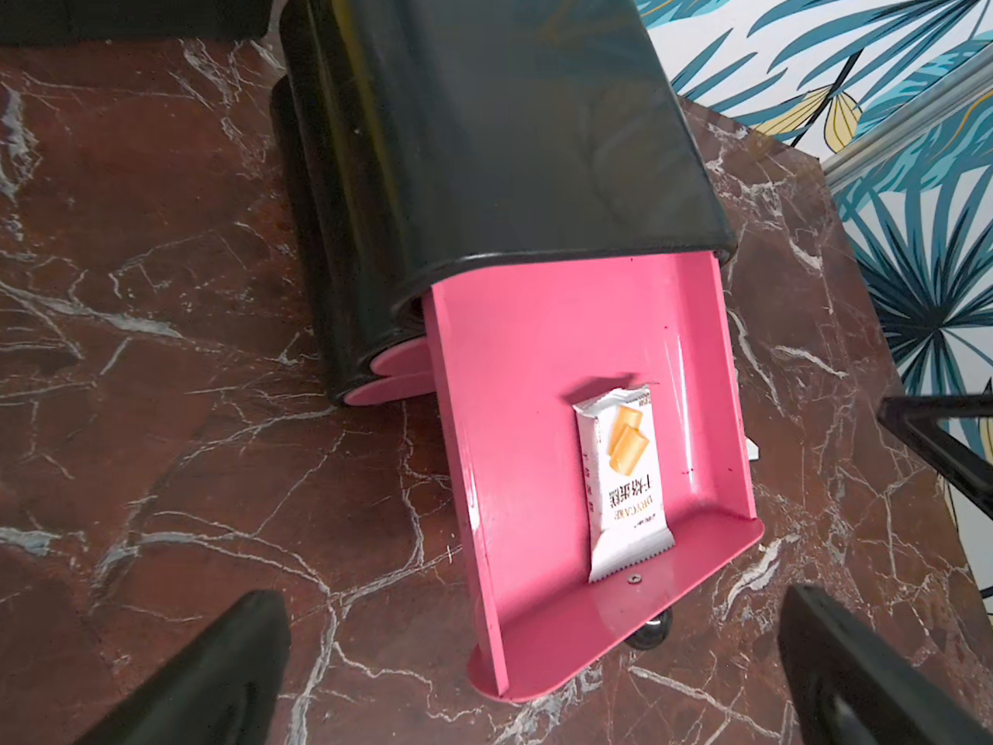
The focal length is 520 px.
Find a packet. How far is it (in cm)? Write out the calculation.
Position in the image: (618, 437)
Opposite edges: (610, 391), (631, 564)
Size in pixels = sqrt((631 - 610)^2 + (564 - 391)^2) = 174 px
Real size: about 8.4 cm
Depth = focal length * real size / size in pixels = 520 * 8.4 / 174 = 25.1 cm
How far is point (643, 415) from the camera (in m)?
0.271
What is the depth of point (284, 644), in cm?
9.6
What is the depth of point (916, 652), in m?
0.500
